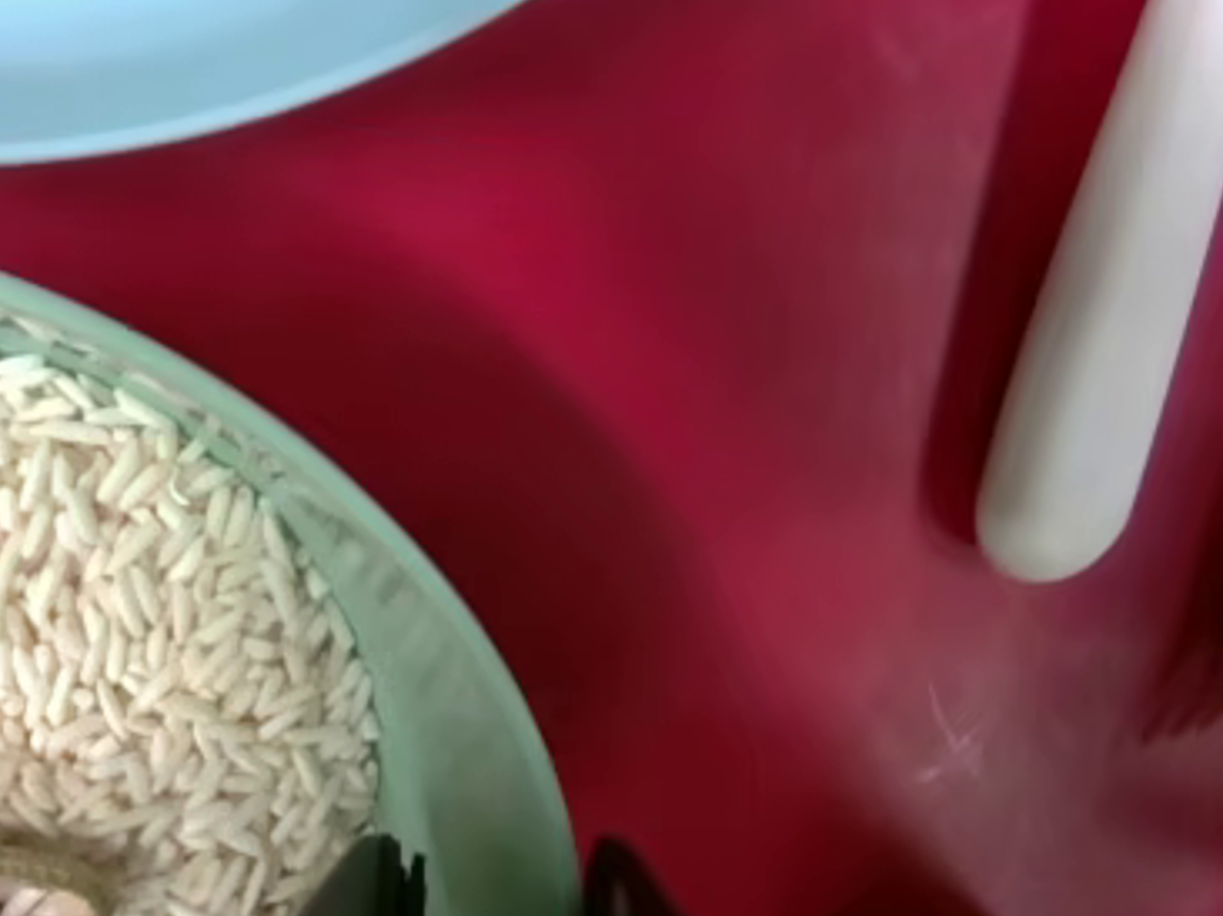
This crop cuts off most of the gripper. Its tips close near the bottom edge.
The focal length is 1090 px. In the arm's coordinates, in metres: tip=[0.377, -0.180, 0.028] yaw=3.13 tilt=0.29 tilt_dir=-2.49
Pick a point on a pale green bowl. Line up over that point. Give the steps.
Pale green bowl: at (452, 757)
Spot straight below the gripper: (492, 893)
Gap right in the picture: about -0.003 m
Gap up in the picture: about 0.010 m
Picture right, in the arm's axes = (cos(yaw), sin(yaw)) = (cos(3.13), sin(3.13)) = (-1.000, 0.012)
Picture up, in the arm's axes = (-sin(yaw), cos(yaw)) = (-0.012, -1.000)
Move = gap right * picture right + gap up * picture up = -0.003 * (-1.000, 0.012) + 0.010 * (-0.012, -1.000) = (0.003, -0.010) m
Target = tip + move = (0.377, -0.180) + (0.003, -0.010) = (0.380, -0.190) m
Length of the move = sqrt(0.003^2 + (-0.010)^2) = 0.010 m
Already lined up (within 0.02 m)? 0.010 < 0.02, so yes
